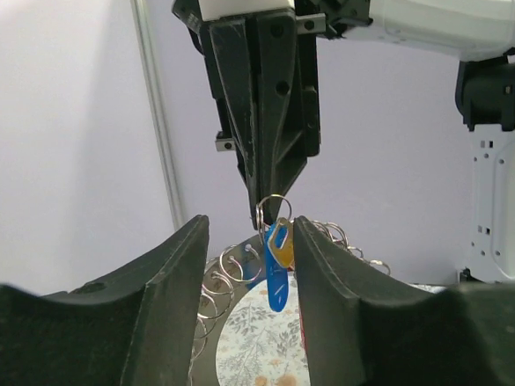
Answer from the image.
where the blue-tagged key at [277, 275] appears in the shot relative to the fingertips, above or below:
Below
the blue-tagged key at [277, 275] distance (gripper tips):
4.2 cm
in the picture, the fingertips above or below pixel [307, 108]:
Below
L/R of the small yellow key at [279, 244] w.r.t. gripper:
Right
